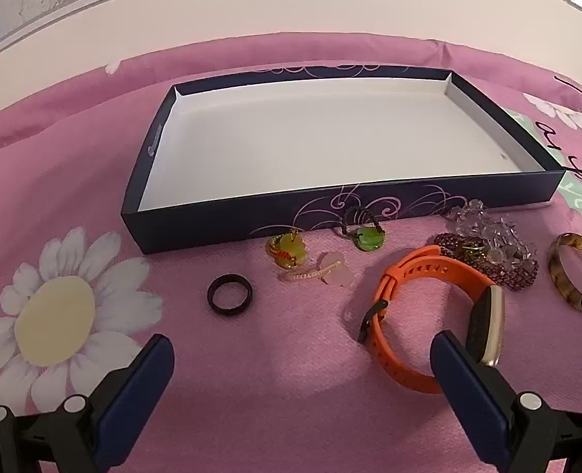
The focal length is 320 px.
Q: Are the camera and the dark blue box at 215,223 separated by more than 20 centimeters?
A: Nope
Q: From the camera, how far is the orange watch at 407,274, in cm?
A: 14.7 centimeters
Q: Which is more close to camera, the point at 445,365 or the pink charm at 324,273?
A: The point at 445,365
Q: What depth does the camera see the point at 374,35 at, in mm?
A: 337 millimeters
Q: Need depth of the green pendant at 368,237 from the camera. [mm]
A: 164 millimeters
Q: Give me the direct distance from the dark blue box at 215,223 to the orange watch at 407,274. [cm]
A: 10.0 centimeters
